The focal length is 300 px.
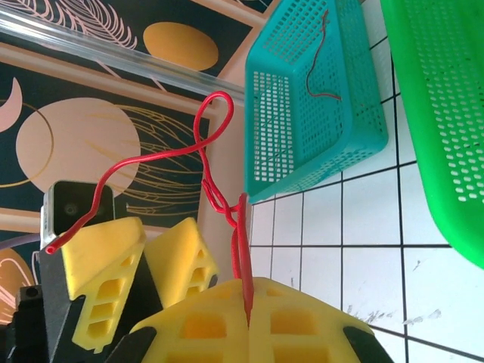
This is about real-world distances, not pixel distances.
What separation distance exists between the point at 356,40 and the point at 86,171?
0.60m

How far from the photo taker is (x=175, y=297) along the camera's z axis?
0.17 meters

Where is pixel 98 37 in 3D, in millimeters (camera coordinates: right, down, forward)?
(-336, -344, 694)

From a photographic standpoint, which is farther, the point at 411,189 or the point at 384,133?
the point at 384,133

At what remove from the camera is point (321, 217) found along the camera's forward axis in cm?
49.6

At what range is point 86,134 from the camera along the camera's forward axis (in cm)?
68.5

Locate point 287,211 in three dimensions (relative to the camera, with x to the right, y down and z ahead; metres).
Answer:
(0.091, 0.053, 0.592)

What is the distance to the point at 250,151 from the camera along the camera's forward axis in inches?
22.04

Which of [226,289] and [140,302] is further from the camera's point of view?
[140,302]

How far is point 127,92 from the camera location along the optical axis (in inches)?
29.18

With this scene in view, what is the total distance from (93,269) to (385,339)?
35.9 cm

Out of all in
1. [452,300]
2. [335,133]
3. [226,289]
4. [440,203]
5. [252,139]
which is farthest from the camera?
[252,139]

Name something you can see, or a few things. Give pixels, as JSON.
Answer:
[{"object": "teal basket", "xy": [317, 151]}, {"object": "dark red cable", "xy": [315, 57]}]

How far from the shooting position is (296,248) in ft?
1.78

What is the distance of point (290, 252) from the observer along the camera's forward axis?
21.95 inches

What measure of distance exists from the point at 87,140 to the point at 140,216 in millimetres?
212

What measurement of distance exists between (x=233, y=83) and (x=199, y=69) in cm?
10.5

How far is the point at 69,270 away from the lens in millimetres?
128
